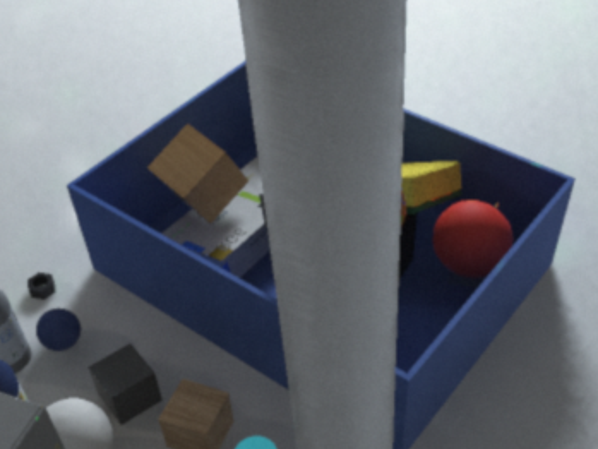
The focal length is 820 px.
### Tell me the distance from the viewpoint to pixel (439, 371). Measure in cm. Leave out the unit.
69.7

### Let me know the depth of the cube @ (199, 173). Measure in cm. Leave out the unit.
83.8

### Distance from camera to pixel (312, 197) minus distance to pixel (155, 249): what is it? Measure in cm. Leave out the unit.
-51.5

